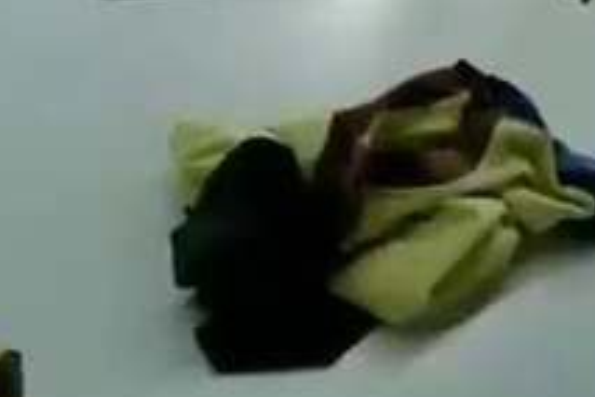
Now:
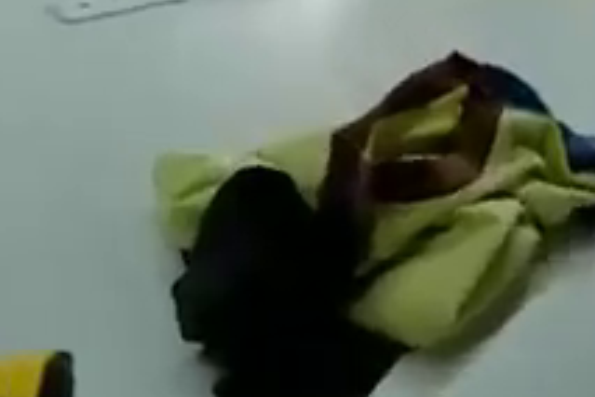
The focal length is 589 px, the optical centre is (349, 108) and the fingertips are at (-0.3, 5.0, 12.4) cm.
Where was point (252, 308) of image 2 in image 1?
[243, 267]
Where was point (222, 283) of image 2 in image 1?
[217, 240]
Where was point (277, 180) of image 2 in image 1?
[280, 152]
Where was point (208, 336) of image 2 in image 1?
[199, 285]
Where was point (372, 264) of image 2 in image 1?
[358, 241]
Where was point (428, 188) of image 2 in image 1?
[418, 178]
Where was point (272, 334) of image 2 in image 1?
[258, 292]
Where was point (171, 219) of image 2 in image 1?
[179, 179]
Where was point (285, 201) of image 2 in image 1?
[284, 173]
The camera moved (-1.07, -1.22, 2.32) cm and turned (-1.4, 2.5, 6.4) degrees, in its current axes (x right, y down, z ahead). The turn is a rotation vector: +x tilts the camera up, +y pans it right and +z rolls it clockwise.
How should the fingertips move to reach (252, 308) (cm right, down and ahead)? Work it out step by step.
In image 1: (243, 267)
Lens distortion: too large to triangulate
Estimated depth ≈ 22.1 cm
Right of the camera ≈ -3.8 cm
Down from the camera ≈ 7.9 cm
Offset = (right, down, depth) − fingertips = (-3.8, 7.9, 22.1) − (-0.3, 5.0, 12.4) = (-3.5, 2.9, 9.7) cm
Would closing now pinch that exact spot? no
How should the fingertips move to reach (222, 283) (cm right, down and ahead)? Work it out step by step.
In image 1: (217, 240)
Lens distortion: too large to triangulate
Estimated depth ≈ 21.4 cm
Right of the camera ≈ -4.9 cm
Down from the camera ≈ 6.7 cm
Offset = (right, down, depth) − fingertips = (-4.9, 6.7, 21.4) − (-0.3, 5.0, 12.4) = (-4.6, 1.7, 9.0) cm
Would closing now pinch that exact spot? no
